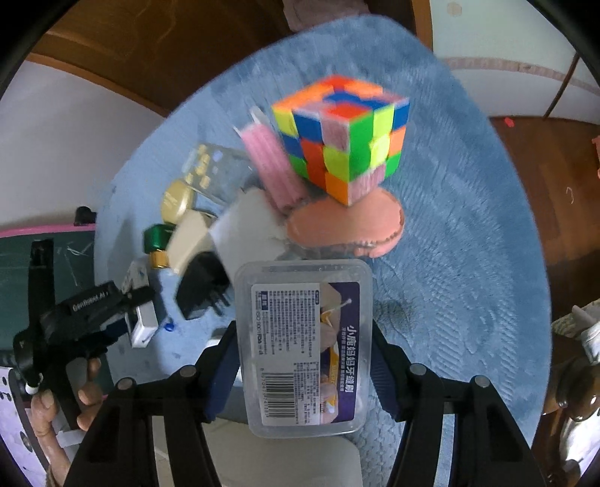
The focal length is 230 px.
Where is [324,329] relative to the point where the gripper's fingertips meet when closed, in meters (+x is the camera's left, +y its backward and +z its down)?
(-0.007, 0.039, -0.011)

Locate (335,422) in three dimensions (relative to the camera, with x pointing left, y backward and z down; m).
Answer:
(-0.015, -0.090, 0.074)

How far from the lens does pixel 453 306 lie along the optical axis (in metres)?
0.123

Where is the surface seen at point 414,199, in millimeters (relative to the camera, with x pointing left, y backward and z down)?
(-72, -135, -43)

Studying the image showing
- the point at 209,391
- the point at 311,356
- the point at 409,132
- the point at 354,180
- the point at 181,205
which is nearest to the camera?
the point at 209,391

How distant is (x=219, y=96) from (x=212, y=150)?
0.121m

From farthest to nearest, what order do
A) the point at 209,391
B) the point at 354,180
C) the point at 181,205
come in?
1. the point at 181,205
2. the point at 354,180
3. the point at 209,391

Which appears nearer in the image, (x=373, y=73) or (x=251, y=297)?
(x=251, y=297)

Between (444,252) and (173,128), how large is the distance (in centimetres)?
36.1

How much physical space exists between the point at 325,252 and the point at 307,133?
6.5 centimetres

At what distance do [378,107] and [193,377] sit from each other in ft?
0.458

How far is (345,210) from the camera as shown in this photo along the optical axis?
0.130 m

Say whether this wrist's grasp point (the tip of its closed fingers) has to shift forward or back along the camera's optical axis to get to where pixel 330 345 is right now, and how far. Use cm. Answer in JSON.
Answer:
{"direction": "back", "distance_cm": 3.9}

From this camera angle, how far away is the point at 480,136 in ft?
0.369

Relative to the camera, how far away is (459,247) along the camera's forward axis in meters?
0.122

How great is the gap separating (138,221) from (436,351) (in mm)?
373

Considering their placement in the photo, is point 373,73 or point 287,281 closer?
point 287,281

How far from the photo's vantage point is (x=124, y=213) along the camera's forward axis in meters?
0.295

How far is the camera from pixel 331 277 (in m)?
0.093

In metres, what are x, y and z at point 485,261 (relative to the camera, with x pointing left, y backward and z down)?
(-0.116, -0.115, -0.002)

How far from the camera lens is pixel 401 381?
2.68 inches

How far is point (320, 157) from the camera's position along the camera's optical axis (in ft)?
0.380

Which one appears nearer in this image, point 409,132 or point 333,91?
point 333,91

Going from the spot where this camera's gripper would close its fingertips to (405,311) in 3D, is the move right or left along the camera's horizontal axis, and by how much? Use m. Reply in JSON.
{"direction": "right", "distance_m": 0.064}

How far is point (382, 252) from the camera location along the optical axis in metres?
0.127

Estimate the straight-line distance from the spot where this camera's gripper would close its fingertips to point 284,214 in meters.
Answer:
0.074

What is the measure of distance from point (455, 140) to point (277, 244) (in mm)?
147
